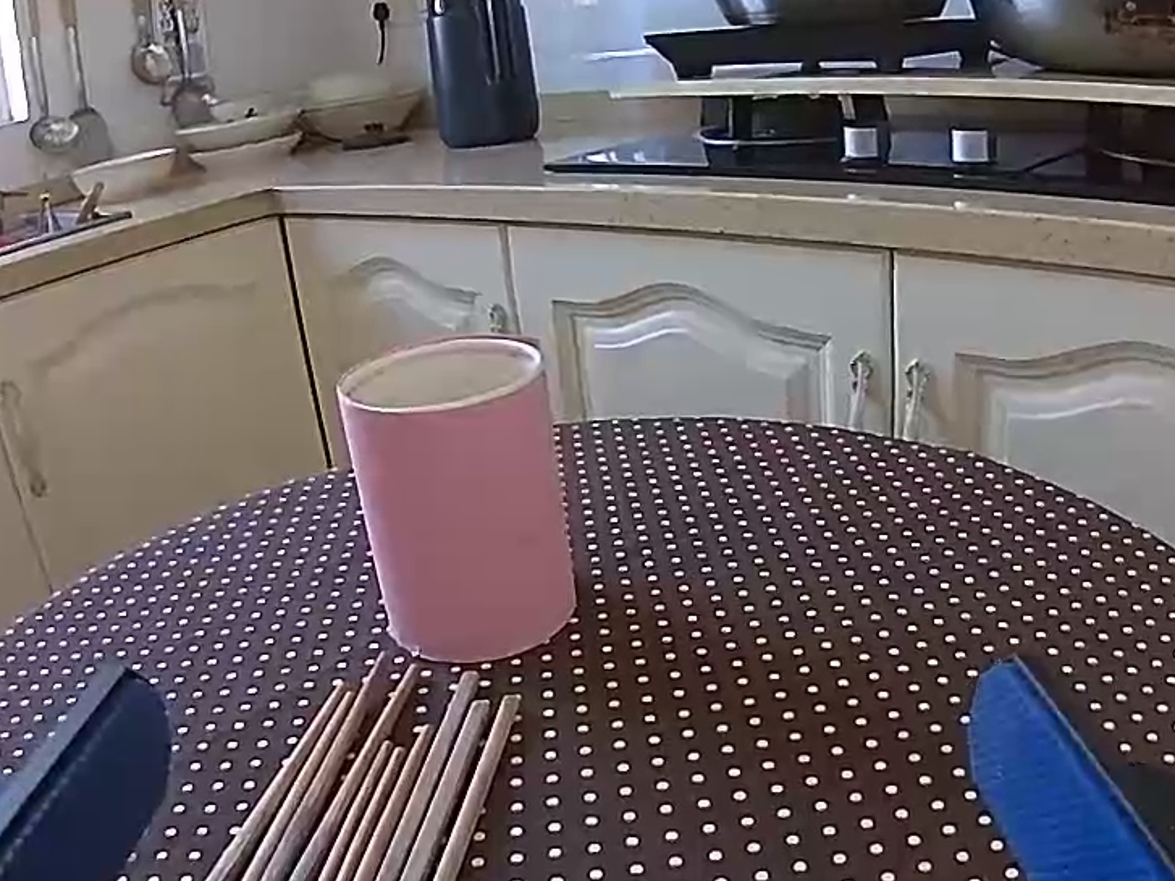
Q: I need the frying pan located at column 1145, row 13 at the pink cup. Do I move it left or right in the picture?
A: left
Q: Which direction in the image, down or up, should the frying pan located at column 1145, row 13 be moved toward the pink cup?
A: down
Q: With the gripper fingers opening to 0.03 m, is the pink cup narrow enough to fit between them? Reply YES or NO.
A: NO.
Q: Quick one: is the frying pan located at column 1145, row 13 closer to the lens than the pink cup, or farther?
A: farther
